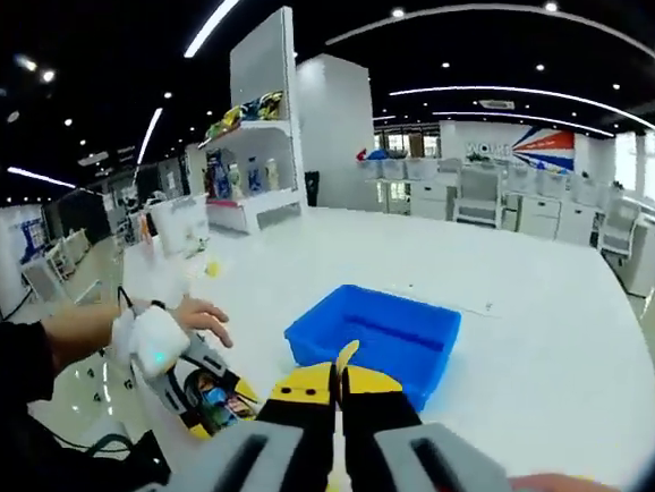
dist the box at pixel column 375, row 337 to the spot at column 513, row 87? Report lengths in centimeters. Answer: 544.9 centimetres.
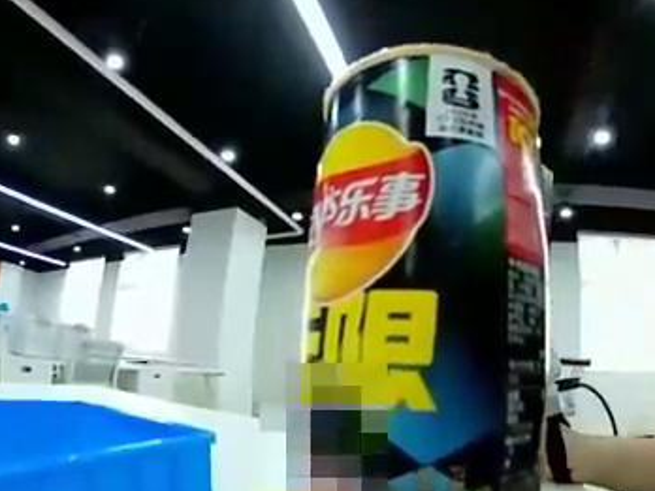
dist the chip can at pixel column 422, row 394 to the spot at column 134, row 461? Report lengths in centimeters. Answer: 17.6 centimetres.
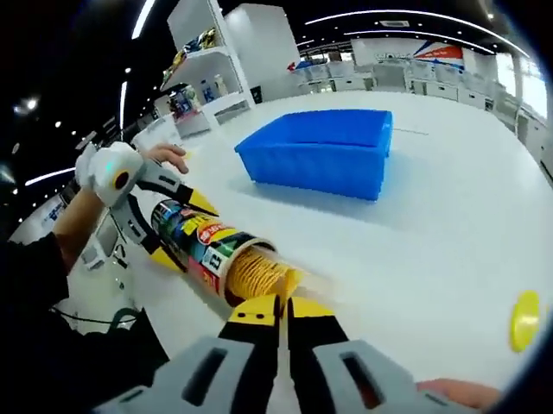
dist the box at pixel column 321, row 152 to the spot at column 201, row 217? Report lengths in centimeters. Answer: 15.1 centimetres.
